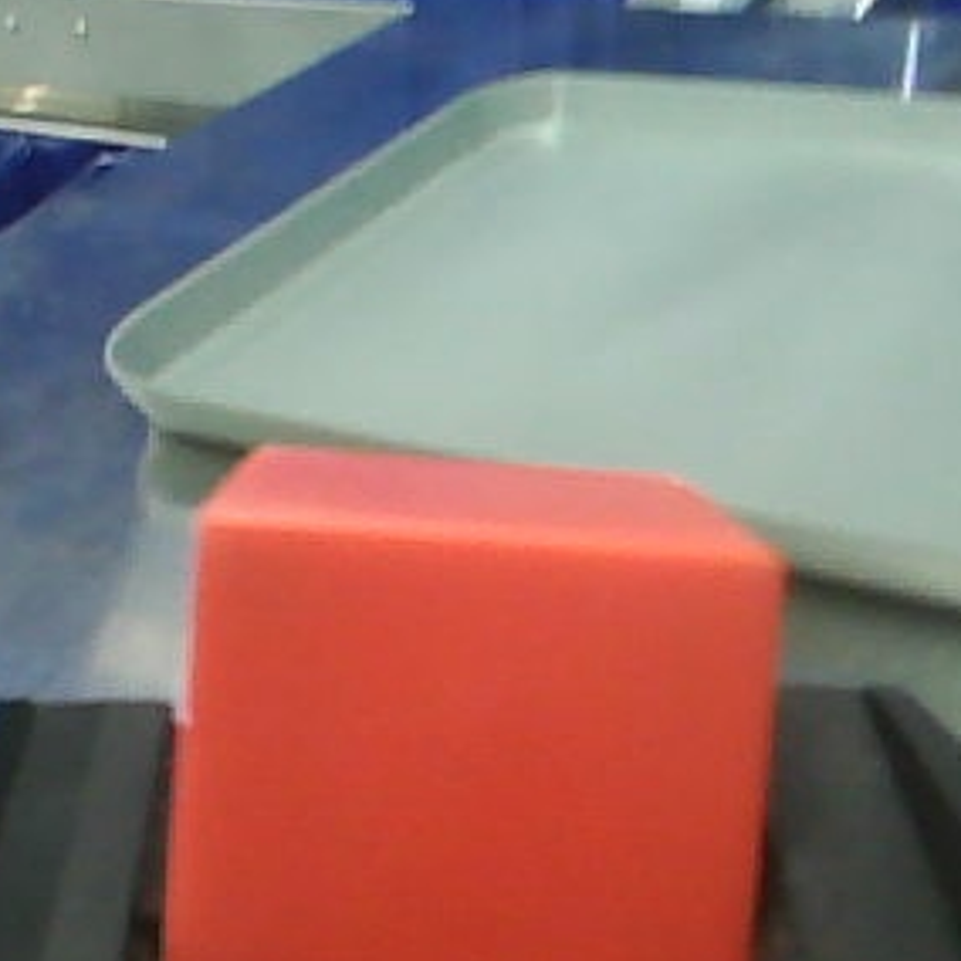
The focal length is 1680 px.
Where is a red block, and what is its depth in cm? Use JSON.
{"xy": [468, 773], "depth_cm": 9.4}
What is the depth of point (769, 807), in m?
0.100
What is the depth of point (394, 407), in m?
0.421
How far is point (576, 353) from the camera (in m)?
0.432
